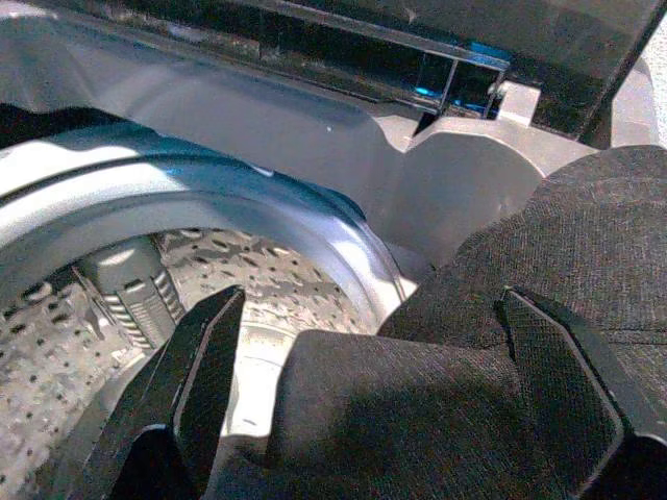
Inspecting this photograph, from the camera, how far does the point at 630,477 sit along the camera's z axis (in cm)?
6.9

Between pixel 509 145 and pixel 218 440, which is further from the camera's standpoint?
pixel 509 145

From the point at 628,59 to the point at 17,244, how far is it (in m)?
0.403

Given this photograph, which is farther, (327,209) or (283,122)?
(327,209)

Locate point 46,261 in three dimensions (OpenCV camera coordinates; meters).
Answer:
(-0.247, 0.016, 0.360)

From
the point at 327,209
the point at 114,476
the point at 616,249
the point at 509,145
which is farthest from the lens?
the point at 327,209

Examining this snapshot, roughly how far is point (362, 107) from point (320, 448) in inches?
5.58

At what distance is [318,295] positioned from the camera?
0.449 metres

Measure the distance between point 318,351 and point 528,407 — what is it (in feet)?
0.178

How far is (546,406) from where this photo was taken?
0.090 m

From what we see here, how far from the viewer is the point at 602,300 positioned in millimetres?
106

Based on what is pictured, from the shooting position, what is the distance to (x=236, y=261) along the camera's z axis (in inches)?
18.39

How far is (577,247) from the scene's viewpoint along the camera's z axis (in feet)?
0.377

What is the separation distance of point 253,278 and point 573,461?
0.422 meters

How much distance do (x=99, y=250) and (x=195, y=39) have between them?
0.260m

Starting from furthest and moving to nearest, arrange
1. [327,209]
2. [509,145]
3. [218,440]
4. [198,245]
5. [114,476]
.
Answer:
[198,245]
[327,209]
[509,145]
[218,440]
[114,476]

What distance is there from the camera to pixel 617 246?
0.109m

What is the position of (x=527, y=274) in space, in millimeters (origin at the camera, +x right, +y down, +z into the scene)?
(54, 9, 118)

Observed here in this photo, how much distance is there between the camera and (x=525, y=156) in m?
0.148

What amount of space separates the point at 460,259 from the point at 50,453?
1.631 feet

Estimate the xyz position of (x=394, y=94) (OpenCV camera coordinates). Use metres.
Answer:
(0.026, -0.065, 0.184)

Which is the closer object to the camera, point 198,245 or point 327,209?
point 327,209

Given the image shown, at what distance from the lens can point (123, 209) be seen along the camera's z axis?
0.360m
